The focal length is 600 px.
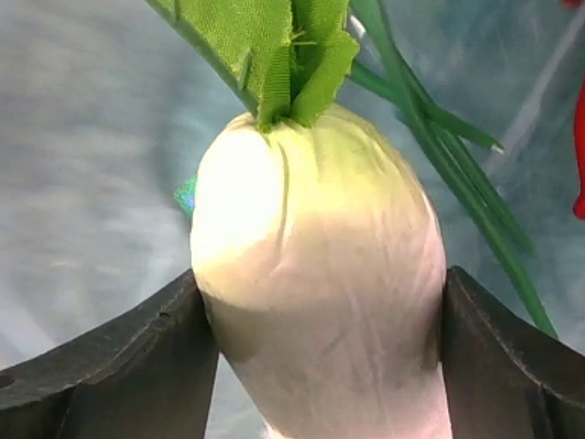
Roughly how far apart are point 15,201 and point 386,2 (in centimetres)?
19.2

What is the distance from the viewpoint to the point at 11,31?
26.3 centimetres

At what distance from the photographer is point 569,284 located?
22.2 centimetres

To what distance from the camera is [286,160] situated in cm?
11.2

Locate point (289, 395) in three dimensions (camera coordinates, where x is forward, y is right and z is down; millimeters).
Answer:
(132, 0, 39)

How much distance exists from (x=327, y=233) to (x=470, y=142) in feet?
0.41

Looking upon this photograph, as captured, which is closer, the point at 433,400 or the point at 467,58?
the point at 433,400

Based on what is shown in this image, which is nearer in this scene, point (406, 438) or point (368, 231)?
point (368, 231)

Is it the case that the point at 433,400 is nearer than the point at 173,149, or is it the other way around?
the point at 433,400

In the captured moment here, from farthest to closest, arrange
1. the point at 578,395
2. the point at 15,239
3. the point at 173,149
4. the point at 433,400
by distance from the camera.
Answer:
the point at 15,239 > the point at 173,149 > the point at 433,400 > the point at 578,395

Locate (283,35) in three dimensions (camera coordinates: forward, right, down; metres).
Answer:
(0.099, -0.001, -0.030)

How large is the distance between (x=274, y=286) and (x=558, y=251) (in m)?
0.15

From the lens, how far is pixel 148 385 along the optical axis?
0.10m

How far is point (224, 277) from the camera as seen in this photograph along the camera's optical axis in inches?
4.64

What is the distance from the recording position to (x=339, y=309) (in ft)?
0.38

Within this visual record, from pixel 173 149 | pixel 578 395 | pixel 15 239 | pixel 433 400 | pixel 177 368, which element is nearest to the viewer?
pixel 578 395

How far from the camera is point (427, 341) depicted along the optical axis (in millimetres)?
129

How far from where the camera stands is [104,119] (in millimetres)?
262

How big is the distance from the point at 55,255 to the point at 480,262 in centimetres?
19.4

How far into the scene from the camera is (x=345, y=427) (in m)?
0.14

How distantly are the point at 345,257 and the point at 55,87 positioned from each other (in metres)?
0.20

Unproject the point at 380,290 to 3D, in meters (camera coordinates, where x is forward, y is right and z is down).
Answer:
(0.116, 0.017, 0.014)

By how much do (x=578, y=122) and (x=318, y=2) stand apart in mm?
126
